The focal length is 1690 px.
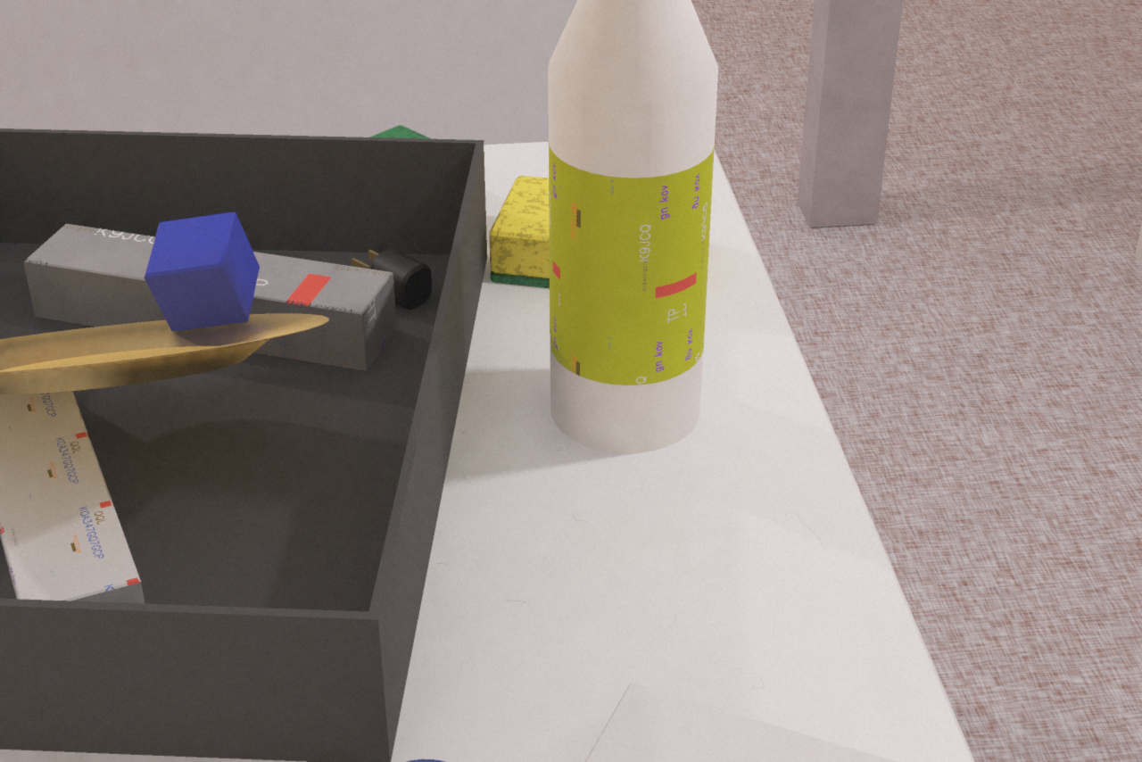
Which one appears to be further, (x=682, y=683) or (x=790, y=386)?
(x=790, y=386)

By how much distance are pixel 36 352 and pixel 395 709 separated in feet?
0.91

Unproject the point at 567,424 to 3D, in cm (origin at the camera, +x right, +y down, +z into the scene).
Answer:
(-0.2, 2.1, 83.6)

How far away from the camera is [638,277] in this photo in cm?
77.4

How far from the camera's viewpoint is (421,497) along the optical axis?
72.7 cm

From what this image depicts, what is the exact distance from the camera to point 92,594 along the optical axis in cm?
68.2

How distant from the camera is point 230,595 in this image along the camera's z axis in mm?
737

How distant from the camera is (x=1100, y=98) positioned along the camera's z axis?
287.0 cm

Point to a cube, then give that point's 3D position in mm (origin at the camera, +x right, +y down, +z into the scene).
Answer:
(202, 271), at (-174, -52, 803)

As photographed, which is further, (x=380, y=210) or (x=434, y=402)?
(x=380, y=210)

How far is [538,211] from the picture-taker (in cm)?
96.7

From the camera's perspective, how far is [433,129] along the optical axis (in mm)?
1378

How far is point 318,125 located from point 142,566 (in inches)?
26.58

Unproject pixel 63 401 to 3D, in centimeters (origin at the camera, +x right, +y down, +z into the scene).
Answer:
(-23.8, 0.9, 79.5)

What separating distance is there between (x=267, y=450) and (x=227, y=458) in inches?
0.76

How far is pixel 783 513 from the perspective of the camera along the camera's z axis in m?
0.79

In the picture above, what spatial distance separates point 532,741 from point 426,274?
336 millimetres

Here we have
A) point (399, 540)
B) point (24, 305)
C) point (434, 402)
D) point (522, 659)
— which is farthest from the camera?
point (24, 305)
